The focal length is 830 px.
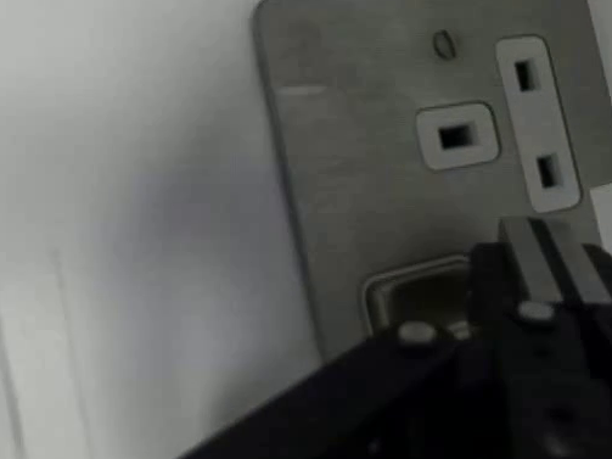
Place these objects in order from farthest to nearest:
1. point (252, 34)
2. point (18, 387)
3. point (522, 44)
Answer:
point (522, 44), point (252, 34), point (18, 387)

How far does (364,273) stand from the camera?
0.532 feet

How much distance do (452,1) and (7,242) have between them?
0.336 feet

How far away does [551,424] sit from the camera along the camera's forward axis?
0.093 meters

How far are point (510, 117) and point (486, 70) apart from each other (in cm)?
1.2

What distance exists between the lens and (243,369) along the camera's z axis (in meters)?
0.152

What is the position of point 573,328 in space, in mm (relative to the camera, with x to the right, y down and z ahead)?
(39, 14, 119)

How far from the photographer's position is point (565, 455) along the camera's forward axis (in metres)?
0.087

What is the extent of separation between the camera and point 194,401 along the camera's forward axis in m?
0.148

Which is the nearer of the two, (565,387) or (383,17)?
(565,387)

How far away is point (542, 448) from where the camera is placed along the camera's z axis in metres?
0.089

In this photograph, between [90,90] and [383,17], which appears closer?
[90,90]

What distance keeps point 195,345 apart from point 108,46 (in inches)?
2.15

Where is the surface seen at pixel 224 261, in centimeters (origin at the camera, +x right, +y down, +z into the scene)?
(-1.4, 0.6, 15.3)

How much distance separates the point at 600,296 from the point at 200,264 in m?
0.069

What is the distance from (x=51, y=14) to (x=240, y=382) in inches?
2.84

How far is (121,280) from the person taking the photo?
5.71 inches

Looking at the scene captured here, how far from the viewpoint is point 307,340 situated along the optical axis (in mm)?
157

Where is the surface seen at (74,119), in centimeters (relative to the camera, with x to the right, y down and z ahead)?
(-3.9, -1.9, 14.5)

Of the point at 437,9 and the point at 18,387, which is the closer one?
the point at 18,387

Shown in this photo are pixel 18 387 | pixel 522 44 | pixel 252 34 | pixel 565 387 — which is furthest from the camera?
pixel 522 44

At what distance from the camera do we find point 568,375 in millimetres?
106
